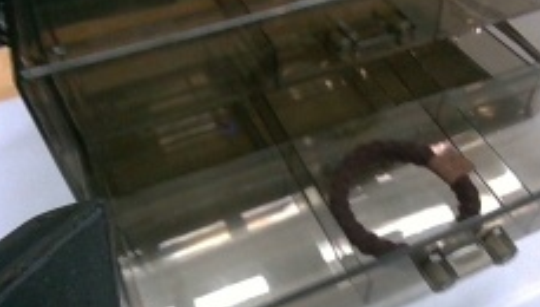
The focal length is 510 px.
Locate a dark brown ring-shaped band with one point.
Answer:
[402,194]

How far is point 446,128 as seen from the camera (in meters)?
0.252

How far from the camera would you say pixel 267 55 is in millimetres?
187

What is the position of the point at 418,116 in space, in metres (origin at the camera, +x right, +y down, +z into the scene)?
(0.070, -0.017, 0.239)

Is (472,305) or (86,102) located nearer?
(86,102)

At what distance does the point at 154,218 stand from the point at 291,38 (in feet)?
0.303

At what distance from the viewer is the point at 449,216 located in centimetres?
23.4

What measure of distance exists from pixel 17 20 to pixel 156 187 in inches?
2.93

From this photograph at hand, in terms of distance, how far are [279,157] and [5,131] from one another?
0.169 meters

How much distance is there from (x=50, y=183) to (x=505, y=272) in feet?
0.736

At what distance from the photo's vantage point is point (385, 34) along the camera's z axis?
7.55 inches

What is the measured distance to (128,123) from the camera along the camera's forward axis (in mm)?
183

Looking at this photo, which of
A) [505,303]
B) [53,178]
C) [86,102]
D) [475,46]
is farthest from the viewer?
[53,178]

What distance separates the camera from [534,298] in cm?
20.1

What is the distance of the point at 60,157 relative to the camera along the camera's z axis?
0.179 metres

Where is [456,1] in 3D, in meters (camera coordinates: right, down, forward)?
(0.075, -0.060, 0.204)

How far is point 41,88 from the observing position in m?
0.162

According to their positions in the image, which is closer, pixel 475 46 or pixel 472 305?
pixel 472 305
